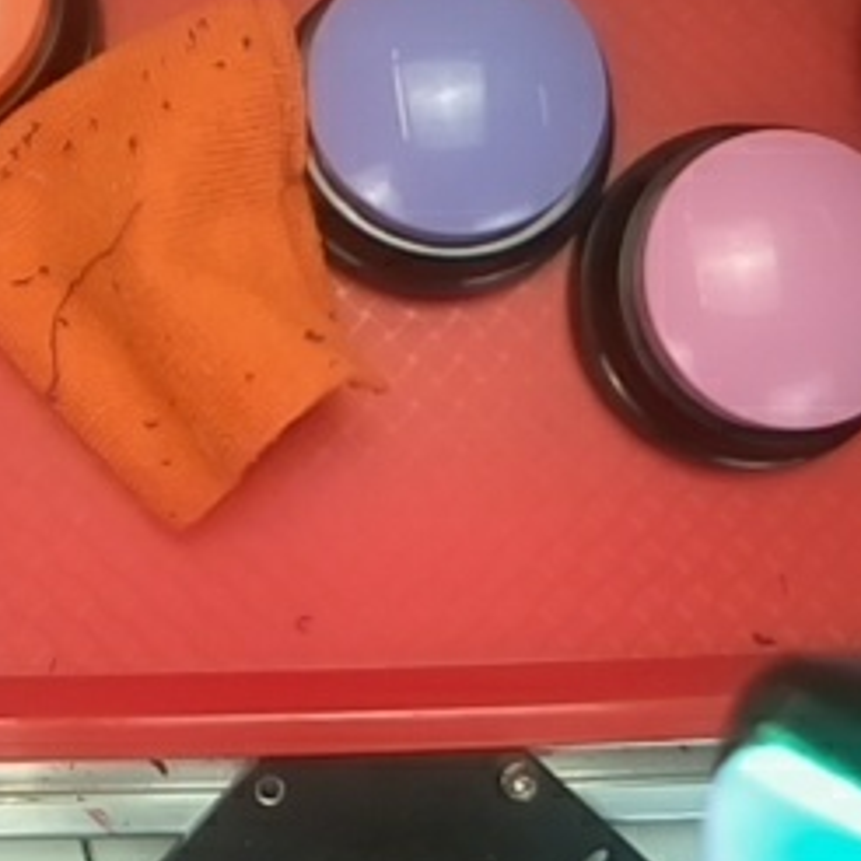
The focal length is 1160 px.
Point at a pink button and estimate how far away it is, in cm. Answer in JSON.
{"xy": [778, 285], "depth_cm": 25.5}
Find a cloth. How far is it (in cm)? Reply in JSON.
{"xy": [155, 250], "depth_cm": 24.2}
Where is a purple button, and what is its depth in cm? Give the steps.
Pixel: (453, 99)
Edge pixels: (309, 108), (610, 108)
Apparent span = 610 - 309 = 301 px
Physical span: about 6.8 cm
Distance from the camera = focal length * physical span / apparent span = 1160 * 6.8 / 301 = 26.2 cm
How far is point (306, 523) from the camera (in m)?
0.281
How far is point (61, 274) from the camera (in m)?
0.258
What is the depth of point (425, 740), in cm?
26.4
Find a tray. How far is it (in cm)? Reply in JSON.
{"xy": [292, 621], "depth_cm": 27.9}
